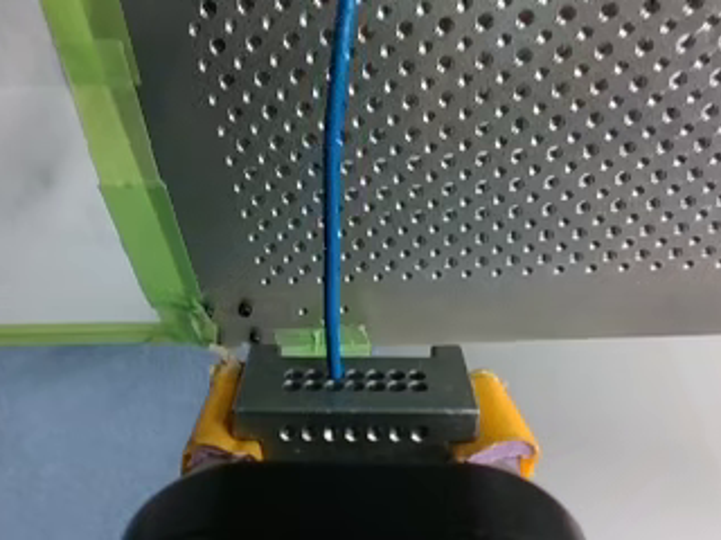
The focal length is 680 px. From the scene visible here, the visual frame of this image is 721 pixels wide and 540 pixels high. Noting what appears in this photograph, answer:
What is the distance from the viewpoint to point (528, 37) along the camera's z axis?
1.124 feet

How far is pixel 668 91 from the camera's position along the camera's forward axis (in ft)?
1.165

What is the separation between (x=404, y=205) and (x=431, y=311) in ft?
0.290

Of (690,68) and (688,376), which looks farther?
(688,376)

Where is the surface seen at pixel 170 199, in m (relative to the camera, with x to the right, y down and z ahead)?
(-0.119, -0.044, 0.425)

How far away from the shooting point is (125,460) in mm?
660

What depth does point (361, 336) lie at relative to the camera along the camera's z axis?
19.08 inches

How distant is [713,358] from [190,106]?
441mm

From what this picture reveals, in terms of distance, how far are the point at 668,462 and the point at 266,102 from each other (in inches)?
21.21

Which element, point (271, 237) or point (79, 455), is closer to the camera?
point (271, 237)

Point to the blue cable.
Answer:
[336, 192]

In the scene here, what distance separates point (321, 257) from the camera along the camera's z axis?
1.470 ft

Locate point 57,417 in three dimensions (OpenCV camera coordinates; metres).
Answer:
(-0.287, 0.140, 0.635)

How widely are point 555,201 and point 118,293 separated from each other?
30.4 centimetres

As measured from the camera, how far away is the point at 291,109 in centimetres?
37.7

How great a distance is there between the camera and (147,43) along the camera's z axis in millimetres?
360

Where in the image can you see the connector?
[357, 394]

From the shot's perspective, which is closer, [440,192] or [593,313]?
[440,192]

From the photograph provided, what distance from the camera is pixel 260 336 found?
49.9 centimetres
